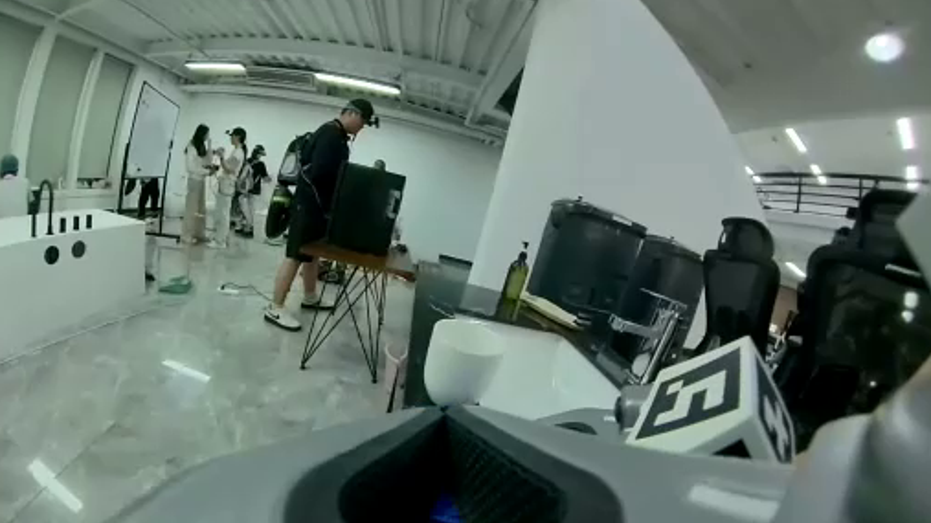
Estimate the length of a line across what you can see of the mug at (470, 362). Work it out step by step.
Real size ≈ 8.1 cm
Edge pixels: (425, 362), (500, 362)
Size in the image = 500 - 425 = 75 px
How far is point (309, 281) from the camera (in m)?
2.298
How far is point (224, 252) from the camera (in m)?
3.064
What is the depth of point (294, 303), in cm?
235.8
